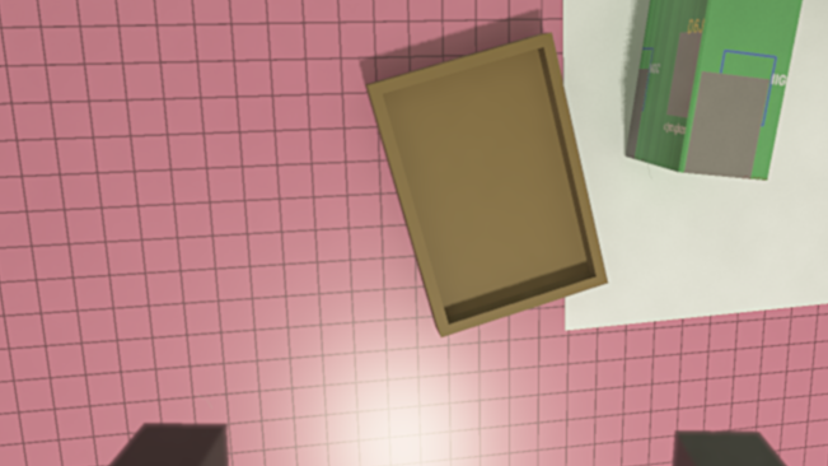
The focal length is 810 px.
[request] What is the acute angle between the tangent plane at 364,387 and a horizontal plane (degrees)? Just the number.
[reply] 0
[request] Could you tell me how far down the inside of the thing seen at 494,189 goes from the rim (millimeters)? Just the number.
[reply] 8
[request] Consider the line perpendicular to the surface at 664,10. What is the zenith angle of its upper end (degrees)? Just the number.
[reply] 90
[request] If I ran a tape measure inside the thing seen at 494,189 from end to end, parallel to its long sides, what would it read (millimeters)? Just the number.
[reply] 89
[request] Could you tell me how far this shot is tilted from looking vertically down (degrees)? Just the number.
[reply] 15
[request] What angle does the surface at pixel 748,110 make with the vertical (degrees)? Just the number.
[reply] 90
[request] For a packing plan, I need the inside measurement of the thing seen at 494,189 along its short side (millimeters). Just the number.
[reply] 60
